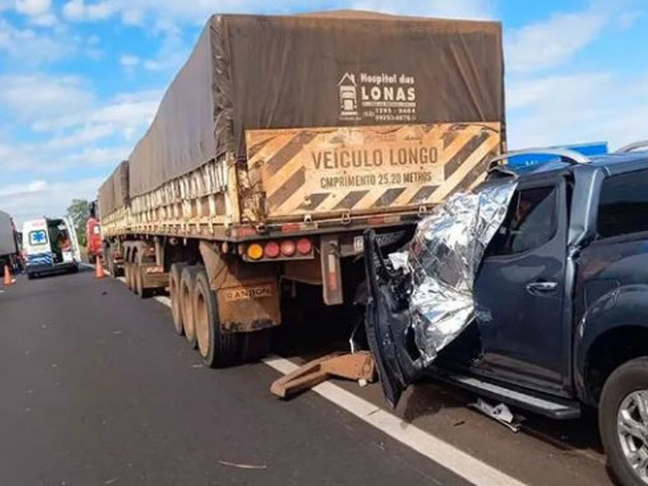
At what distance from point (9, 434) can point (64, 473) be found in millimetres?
1375

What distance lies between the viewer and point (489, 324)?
4835 millimetres

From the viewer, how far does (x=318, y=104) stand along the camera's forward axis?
715cm

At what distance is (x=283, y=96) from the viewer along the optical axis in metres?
7.05

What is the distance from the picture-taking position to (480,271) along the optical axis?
4969 mm

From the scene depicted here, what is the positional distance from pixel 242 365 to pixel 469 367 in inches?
139

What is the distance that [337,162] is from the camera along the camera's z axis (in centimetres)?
713

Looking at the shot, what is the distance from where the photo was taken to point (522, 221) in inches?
188

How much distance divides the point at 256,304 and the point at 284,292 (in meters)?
0.47

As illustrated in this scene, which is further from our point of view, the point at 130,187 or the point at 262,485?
the point at 130,187

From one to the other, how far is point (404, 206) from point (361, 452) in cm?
299

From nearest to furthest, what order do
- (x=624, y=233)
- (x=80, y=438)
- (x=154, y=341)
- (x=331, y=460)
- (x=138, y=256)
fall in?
(x=624, y=233)
(x=331, y=460)
(x=80, y=438)
(x=154, y=341)
(x=138, y=256)

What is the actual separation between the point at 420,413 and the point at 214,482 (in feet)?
5.43

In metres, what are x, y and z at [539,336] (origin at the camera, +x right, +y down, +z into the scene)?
(1.23, 0.54, 4.36)

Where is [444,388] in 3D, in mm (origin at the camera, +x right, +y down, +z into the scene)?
(961, 1162, 6116)

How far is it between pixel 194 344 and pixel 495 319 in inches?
212

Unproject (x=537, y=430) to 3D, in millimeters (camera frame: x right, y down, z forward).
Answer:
(1396, 1231, 4991)

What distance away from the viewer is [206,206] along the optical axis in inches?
314

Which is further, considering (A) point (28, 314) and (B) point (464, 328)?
(A) point (28, 314)

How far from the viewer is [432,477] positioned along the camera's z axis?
4.40 m

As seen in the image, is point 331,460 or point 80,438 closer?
point 331,460

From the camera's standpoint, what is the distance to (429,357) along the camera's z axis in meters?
5.17

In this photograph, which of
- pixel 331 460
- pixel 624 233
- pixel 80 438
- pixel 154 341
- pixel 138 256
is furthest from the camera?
pixel 138 256
